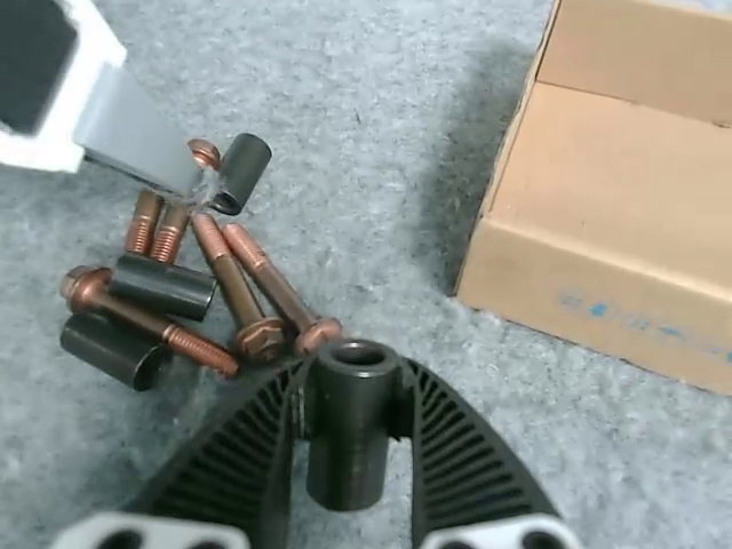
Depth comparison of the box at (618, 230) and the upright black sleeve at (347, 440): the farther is the box.
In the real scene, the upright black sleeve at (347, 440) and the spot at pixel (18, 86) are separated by 0.111 m, point to point.
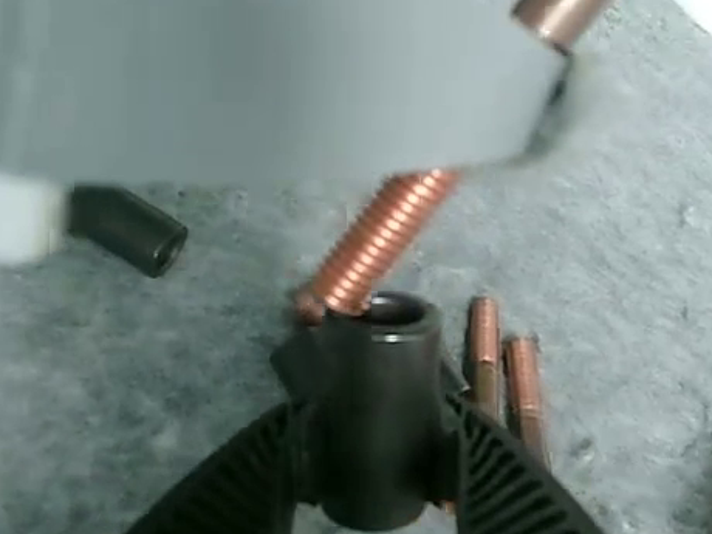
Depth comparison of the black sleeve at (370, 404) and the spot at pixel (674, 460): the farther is the spot at pixel (674, 460).
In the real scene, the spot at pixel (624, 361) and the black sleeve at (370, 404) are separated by 0.156 m, point to point.
